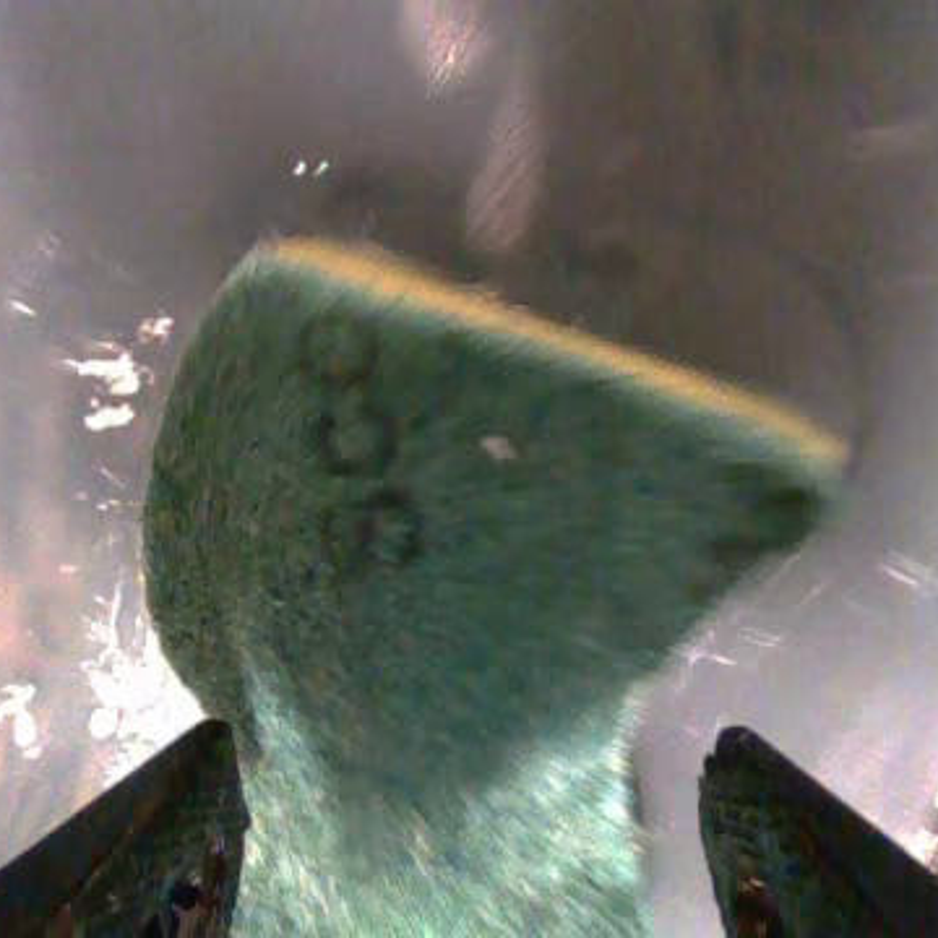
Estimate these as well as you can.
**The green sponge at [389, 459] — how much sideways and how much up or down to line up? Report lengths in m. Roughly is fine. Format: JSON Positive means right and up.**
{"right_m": -0.01, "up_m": 0.03}

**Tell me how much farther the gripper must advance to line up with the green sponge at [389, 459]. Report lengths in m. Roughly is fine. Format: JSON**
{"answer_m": 0.02}

